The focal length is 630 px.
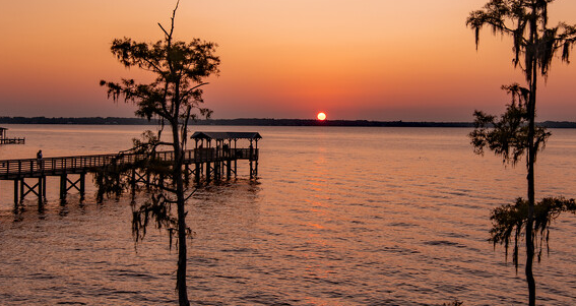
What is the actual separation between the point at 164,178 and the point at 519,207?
10.1 meters

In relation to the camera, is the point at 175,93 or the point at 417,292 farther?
the point at 417,292

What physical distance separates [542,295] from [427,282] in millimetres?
5608

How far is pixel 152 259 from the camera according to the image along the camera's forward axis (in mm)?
36439

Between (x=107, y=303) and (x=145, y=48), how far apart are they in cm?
1332

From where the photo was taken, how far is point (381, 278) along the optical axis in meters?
32.6

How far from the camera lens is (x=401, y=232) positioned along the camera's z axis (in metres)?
45.8

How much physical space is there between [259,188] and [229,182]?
6738 mm

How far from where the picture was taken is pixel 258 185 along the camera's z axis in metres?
78.7

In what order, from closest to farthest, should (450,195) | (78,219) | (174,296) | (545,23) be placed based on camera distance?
1. (545,23)
2. (174,296)
3. (78,219)
4. (450,195)

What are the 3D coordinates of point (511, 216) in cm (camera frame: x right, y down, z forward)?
(605, 171, 1666)

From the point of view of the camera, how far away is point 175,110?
19.2 metres

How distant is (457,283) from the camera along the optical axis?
31.0 meters

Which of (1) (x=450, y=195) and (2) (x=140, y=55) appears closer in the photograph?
(2) (x=140, y=55)

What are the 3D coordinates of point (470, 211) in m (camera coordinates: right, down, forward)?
(16.59, 5.35, 56.06)

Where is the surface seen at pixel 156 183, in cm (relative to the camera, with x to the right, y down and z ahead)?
(-386, 92, 1907)

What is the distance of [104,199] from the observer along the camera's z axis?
61922mm

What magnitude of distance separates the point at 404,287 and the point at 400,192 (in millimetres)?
43140

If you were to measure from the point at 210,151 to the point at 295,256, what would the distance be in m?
42.7

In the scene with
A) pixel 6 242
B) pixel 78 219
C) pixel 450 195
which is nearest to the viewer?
pixel 6 242

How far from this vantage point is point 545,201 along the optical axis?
1639 cm

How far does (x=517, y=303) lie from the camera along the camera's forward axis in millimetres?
27324

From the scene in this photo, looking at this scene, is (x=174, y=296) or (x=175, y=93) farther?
(x=174, y=296)
